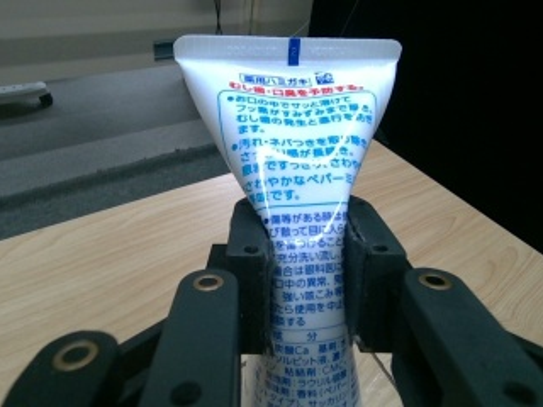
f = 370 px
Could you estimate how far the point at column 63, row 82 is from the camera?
about 182.6 cm
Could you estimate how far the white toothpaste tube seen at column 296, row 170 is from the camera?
about 9.3 cm
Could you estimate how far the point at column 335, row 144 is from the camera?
about 9.5 cm
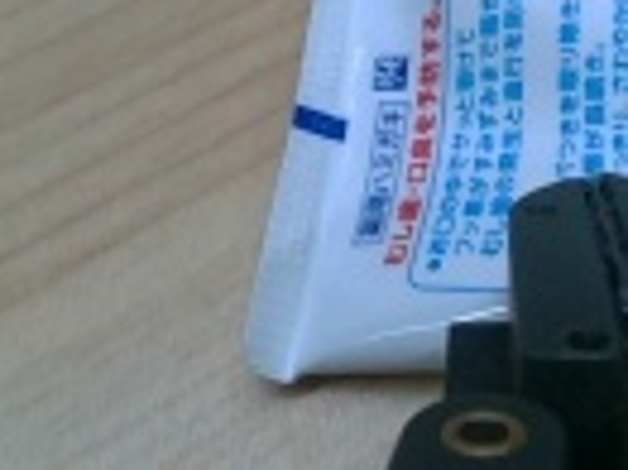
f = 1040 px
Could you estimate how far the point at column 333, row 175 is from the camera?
about 12.9 cm
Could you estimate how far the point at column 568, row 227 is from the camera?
about 9.2 cm
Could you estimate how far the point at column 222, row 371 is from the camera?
about 12.6 cm
